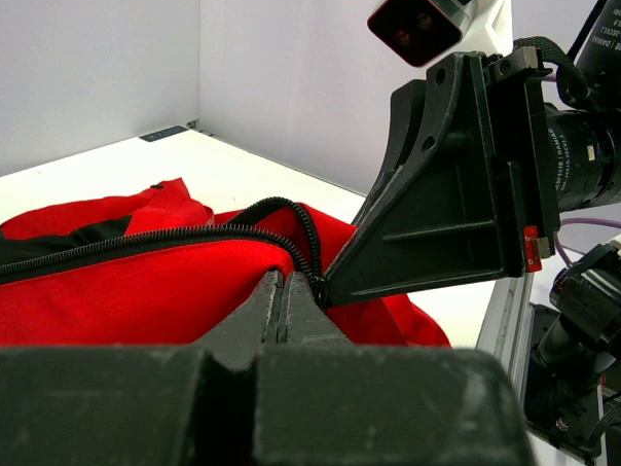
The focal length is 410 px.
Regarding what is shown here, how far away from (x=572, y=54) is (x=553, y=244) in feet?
0.375

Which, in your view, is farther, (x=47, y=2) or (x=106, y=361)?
(x=47, y=2)

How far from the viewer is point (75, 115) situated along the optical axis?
671mm

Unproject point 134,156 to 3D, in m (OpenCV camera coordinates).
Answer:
(-0.319, -0.138, 0.721)

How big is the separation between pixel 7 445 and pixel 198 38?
933mm

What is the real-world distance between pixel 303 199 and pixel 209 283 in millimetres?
549

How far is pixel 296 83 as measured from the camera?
2.551 feet

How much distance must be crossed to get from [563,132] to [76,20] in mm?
692

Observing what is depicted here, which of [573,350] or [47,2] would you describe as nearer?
[573,350]

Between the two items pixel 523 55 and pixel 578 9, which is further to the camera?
pixel 578 9

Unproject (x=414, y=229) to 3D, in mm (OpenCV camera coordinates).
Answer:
(46, -1, 180)

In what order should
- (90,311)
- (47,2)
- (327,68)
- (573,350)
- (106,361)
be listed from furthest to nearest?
(327,68) > (47,2) > (573,350) > (90,311) > (106,361)

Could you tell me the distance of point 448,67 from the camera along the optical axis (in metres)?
0.179

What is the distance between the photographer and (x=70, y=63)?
62.7 centimetres

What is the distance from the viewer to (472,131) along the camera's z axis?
0.177 m

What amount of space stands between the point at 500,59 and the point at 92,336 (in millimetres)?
203

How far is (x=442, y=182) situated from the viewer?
18.4 centimetres

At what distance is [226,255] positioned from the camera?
150 millimetres

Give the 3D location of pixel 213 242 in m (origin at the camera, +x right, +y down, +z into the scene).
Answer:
(-0.038, 0.004, 0.156)

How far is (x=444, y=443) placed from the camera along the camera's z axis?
3.0 cm

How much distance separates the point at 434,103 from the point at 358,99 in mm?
578

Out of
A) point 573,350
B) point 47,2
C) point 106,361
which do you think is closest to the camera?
point 106,361

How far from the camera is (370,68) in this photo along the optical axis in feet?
2.289
